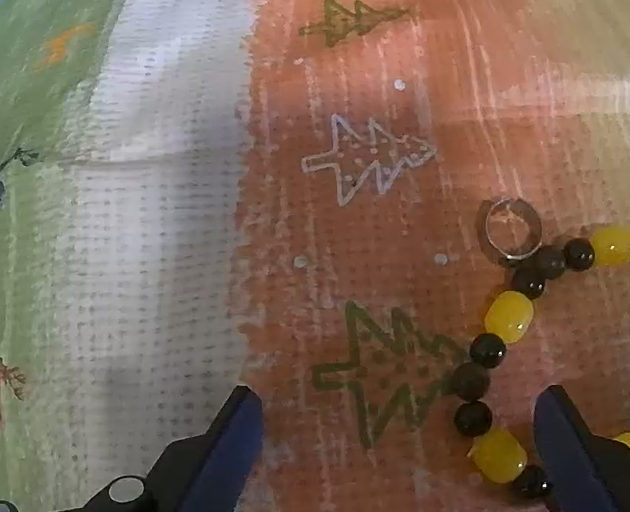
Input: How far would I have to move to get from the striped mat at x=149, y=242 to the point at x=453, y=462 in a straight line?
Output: 109 millimetres
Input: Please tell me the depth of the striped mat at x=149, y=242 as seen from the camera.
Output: 148 millimetres
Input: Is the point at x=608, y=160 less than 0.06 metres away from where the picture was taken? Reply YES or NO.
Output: NO
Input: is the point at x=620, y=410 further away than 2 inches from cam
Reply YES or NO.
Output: YES
